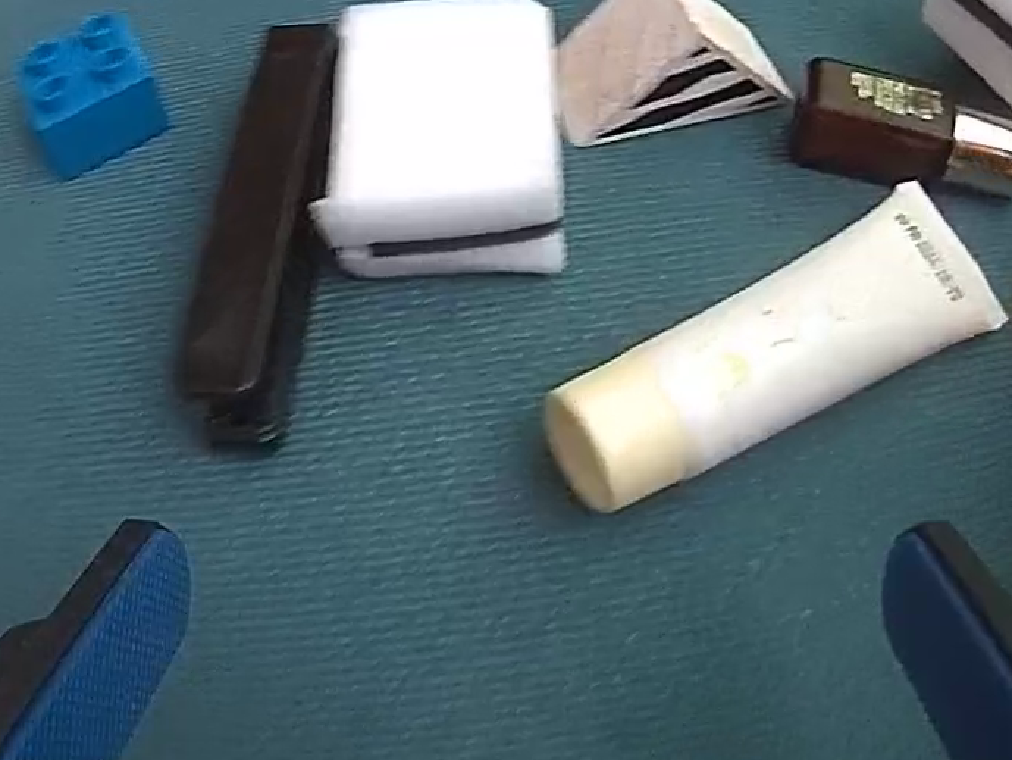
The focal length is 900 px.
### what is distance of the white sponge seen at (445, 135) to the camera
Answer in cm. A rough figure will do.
17 centimetres.

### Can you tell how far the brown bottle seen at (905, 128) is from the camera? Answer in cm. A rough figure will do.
19 centimetres.

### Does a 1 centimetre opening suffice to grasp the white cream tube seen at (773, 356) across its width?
No.

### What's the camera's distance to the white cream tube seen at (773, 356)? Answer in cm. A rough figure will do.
15 centimetres.

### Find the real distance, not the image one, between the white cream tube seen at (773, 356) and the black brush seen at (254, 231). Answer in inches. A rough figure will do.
4 inches.

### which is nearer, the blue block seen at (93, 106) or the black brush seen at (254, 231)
The black brush.

